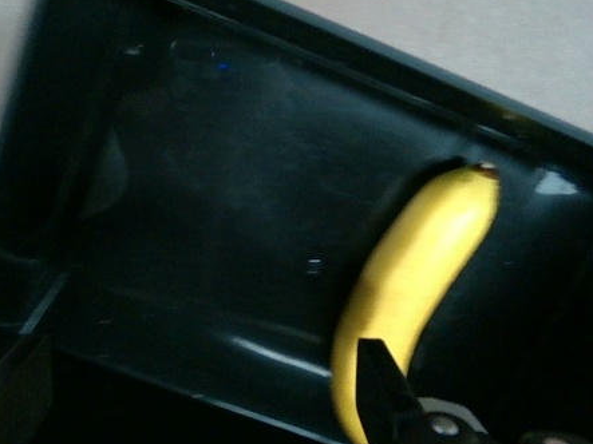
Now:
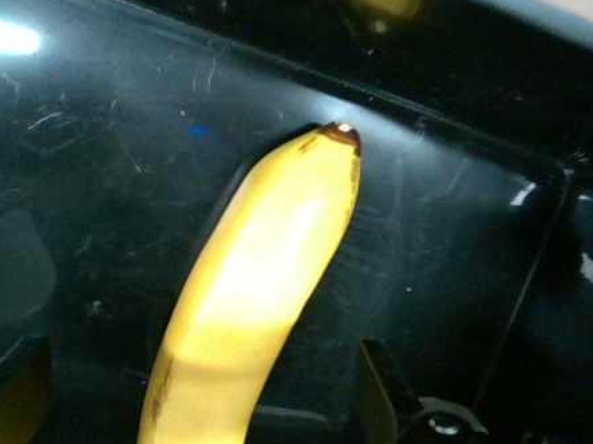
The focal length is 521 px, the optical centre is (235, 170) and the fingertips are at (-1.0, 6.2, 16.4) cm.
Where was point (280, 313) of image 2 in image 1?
[444, 274]
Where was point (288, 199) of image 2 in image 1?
[454, 211]
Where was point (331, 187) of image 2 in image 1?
[480, 204]
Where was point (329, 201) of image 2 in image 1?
[478, 212]
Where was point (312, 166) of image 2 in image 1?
[469, 192]
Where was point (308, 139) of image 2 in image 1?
[465, 174]
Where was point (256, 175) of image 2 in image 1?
[430, 194]
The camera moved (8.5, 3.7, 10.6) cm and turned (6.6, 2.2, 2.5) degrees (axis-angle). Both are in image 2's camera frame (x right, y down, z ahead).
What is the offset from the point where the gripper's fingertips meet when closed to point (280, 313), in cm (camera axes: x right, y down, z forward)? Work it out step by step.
In image 1: (444, 274)
Lens distortion: small
Corrected for the turn = (444, 274) rotated by (-6.6, -2.2, -2.5) degrees = (432, 327)
Parallax in x = 432 - 280 = 152 px
Pixels from centre = 432 - 235 = 197 px
Depth = (focal length · move right - pixels from centre · move ahead) / parallax = (521 · 8.5 - 197 · 10.6) / 152 = (4428.5 - 2088.2) / 152 = 2340.3 / 152 = 15.4 cm
Right of the camera = (x - centre x) · depth / focal length = (280 - 235) · 15.4 / 521 = 1.3 cm
Down from the camera = (y - centre y) · depth / focal length = (313 - 170) · 15.4 / 521 = 4.2 cm
From the fingertips = (right, down, depth) - fingertips = (1.3, 4.2, 15.4) - (-1.0, 6.2, 16.4) = (2.3, -2.0, -1.0) cm
Between the fingers? no
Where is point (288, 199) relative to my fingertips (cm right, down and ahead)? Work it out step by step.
In image 1: (454, 211)
Lens distortion: small
Corrected for the turn = (454, 211) rotated by (-6.6, -2.2, -2.5) degrees = (437, 262)
Parallax in x = 437 - 288 = 149 px
Pixels from centre = 437 - 235 = 202 px
Depth = (focal length · move right - pixels from centre · move ahead) / parallax = (521 · 8.5 - 202 · 10.6) / 149 = (4428.5 - 2141.2) / 149 = 2287.3 / 149 = 15.4 cm
Right of the camera = (x - centre x) · depth / focal length = (288 - 235) · 15.4 / 521 = 1.6 cm
Down from the camera = (y - centre y) · depth / focal length = (199 - 170) · 15.4 / 521 = 0.9 cm
From the fingertips = (right, down, depth) - fingertips = (1.6, 0.9, 15.4) - (-1.0, 6.2, 16.4) = (2.6, -5.3, -1.0) cm
Between the fingers? no
